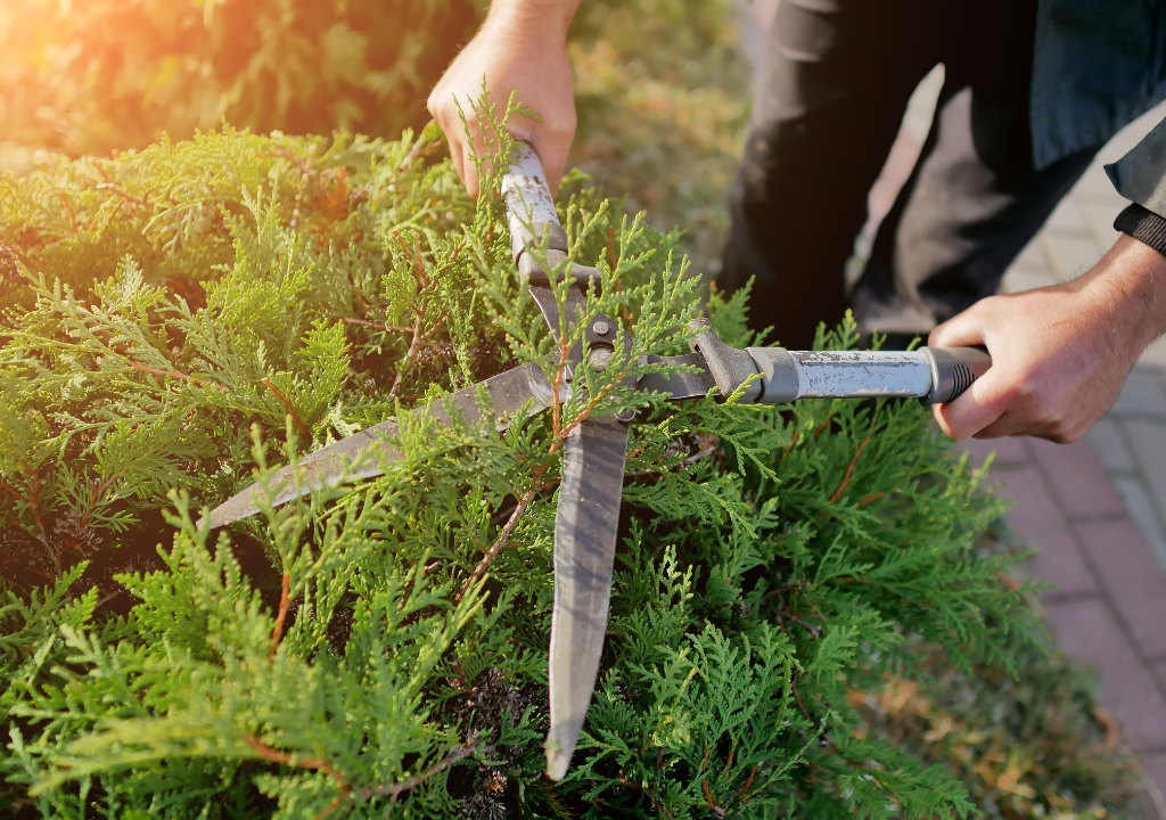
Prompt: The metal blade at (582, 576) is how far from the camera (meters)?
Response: 0.439

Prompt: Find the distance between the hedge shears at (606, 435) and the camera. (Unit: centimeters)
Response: 47.0

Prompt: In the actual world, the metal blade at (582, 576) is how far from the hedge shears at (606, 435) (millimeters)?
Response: 86

